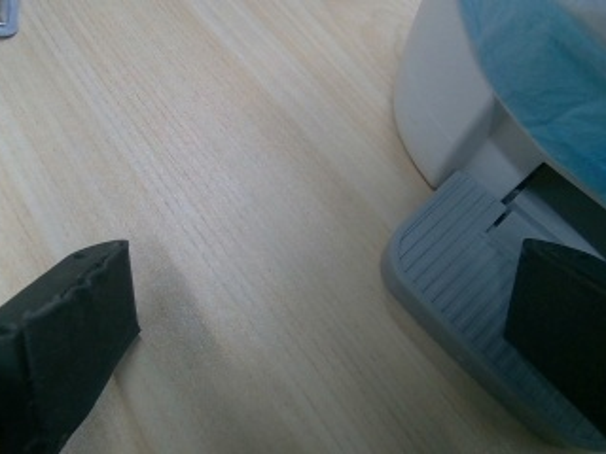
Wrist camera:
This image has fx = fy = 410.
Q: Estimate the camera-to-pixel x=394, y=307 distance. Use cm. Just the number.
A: 11.3
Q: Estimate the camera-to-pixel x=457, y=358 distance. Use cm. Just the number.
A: 10.6
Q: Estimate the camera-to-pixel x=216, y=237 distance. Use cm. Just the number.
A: 11.3
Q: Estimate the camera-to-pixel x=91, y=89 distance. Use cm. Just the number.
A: 12.9
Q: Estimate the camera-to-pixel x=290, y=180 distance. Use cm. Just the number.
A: 12.6
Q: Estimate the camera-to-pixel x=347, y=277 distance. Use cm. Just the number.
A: 11.4
